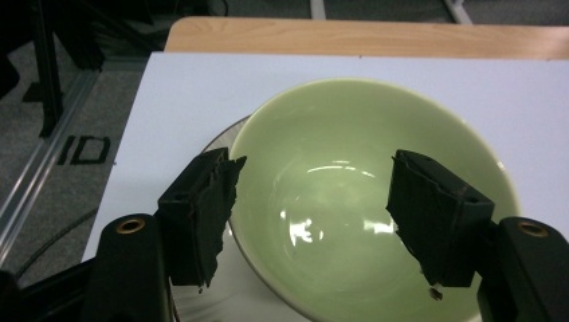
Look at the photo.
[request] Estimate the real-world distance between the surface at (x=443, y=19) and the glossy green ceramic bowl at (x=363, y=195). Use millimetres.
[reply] 1671 mm.
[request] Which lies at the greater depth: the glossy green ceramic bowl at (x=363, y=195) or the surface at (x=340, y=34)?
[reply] The surface at (x=340, y=34).
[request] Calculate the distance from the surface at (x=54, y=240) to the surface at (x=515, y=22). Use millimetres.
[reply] 2180 mm.
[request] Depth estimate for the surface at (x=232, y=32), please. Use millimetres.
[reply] 327 mm.
